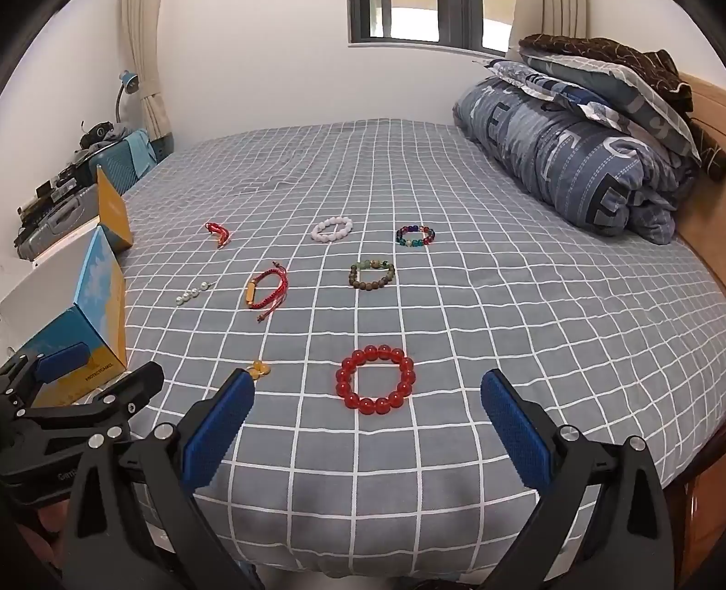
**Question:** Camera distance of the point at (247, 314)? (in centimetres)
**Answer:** The depth is 31.4 centimeters.

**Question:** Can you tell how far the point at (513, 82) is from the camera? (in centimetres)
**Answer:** The depth is 59.9 centimeters.

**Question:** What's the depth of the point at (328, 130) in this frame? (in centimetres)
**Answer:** Its depth is about 101.8 centimeters.

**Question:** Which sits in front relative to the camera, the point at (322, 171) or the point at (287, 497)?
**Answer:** The point at (287, 497), I think.

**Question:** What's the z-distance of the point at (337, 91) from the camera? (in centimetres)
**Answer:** I'd say 98.4 centimeters.

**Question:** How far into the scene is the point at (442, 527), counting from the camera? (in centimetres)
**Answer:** The point at (442, 527) sits about 14.5 centimeters away.

